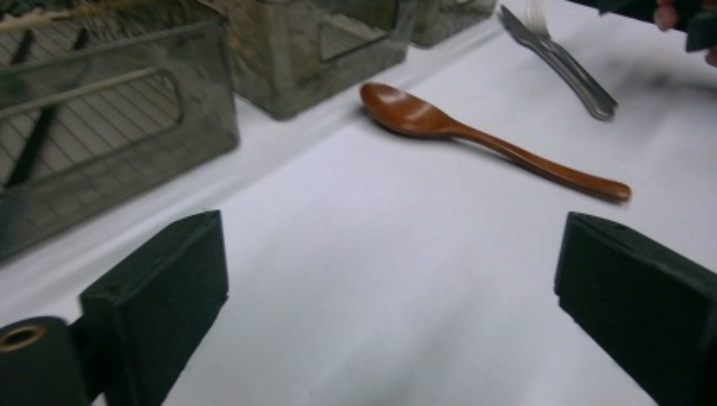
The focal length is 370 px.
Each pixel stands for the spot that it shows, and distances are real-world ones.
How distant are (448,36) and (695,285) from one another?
35.4 centimetres

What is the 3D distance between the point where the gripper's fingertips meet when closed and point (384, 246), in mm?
76

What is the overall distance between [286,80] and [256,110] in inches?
1.45

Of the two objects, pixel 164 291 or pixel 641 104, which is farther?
pixel 641 104

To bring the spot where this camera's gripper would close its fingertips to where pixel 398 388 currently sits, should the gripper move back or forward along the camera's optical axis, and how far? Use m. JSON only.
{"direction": "forward", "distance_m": 0.029}

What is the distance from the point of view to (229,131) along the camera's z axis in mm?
215

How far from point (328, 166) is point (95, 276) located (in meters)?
0.129

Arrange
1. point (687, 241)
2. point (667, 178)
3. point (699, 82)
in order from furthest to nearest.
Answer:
point (699, 82), point (667, 178), point (687, 241)

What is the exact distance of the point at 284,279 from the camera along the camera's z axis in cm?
16.9

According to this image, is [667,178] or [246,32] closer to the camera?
[246,32]

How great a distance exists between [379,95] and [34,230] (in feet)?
0.654

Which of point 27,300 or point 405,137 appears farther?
point 405,137

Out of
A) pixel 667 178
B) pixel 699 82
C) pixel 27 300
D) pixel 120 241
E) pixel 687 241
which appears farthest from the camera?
pixel 699 82

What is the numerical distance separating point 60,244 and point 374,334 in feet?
0.498

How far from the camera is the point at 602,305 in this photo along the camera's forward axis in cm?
8.0

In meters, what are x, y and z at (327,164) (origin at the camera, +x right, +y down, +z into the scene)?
(-0.018, -0.023, 0.224)

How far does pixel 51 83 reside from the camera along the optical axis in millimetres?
136

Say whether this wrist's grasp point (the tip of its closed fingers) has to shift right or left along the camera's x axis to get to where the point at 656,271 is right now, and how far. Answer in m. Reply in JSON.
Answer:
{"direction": "right", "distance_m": 0.045}

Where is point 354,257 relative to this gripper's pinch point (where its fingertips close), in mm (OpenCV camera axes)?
(-12, 21, 68)

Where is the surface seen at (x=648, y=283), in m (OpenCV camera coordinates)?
(0.055, 0.015, 0.069)

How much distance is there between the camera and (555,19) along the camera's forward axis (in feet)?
1.420

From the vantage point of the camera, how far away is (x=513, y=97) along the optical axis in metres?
0.300

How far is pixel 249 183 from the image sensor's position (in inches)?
8.21

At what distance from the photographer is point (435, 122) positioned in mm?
242

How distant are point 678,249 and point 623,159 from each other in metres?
0.077

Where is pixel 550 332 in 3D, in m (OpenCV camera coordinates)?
(0.086, 0.058, 0.162)

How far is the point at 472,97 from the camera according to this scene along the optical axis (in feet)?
0.965
